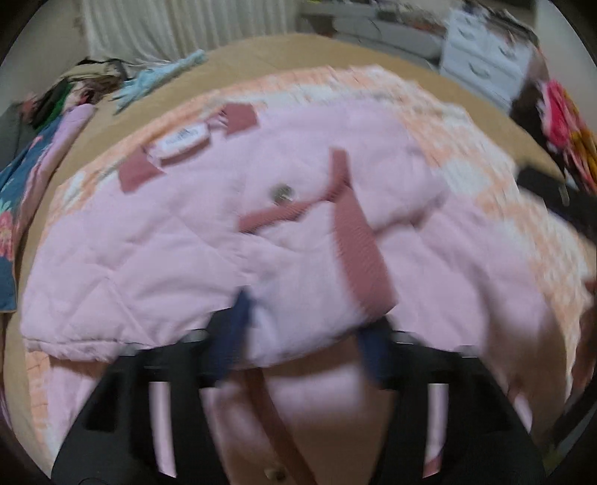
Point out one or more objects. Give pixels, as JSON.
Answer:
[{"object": "jacket", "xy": [187, 231]}]

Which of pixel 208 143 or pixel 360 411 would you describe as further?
pixel 208 143

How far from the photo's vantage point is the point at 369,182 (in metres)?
0.195

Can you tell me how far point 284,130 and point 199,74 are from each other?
0.714 m

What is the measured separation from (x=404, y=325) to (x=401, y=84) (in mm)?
539

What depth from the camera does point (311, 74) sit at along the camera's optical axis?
426 millimetres

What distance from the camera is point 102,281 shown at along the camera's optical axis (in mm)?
179

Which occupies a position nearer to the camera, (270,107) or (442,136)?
(442,136)

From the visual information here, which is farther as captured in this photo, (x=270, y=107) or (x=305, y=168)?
(x=270, y=107)

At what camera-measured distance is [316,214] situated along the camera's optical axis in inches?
6.48

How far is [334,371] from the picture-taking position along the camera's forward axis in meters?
0.129

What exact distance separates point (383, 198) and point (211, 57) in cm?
119.6

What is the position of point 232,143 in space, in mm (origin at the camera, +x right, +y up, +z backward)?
(-73, 105, -233)

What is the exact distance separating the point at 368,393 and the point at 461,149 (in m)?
0.364

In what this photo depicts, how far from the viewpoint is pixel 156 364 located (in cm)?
6.1

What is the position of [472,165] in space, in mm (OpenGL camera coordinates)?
(260, 107, -258)

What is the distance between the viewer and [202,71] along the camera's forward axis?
661mm

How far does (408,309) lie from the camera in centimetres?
14.7
